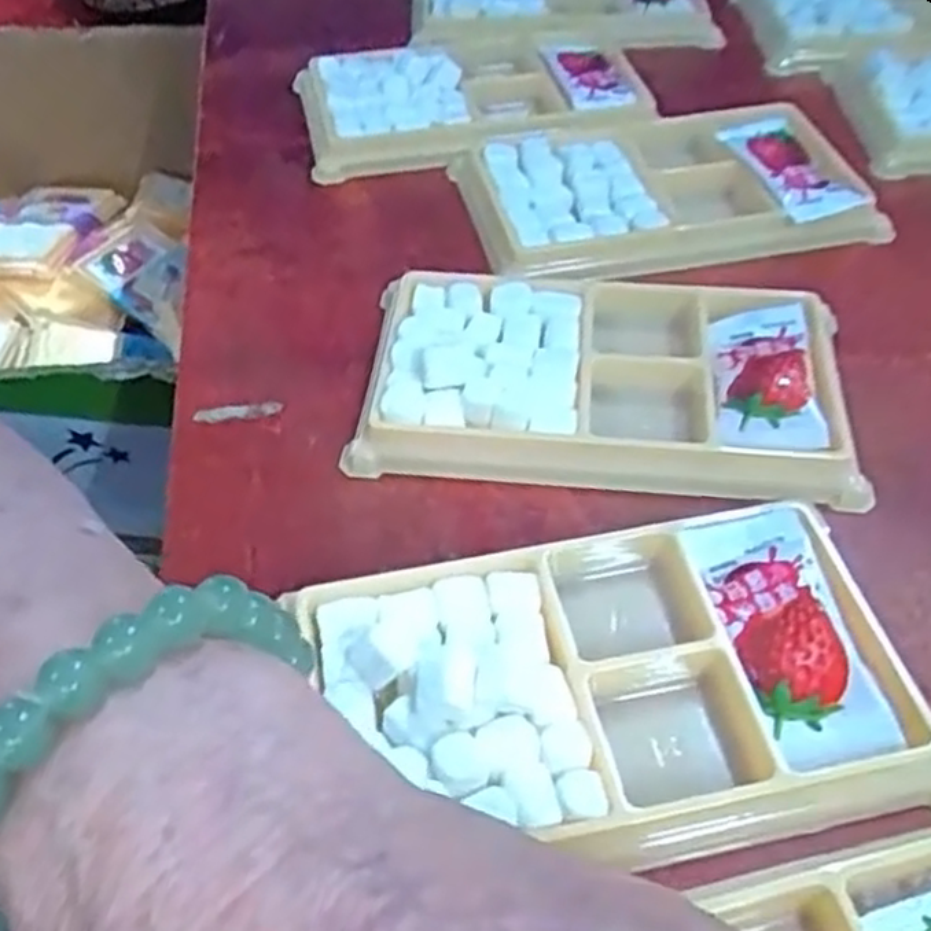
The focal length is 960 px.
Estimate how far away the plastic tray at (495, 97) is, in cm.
38.7
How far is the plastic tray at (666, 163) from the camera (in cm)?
34.3
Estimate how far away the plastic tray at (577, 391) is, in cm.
27.5
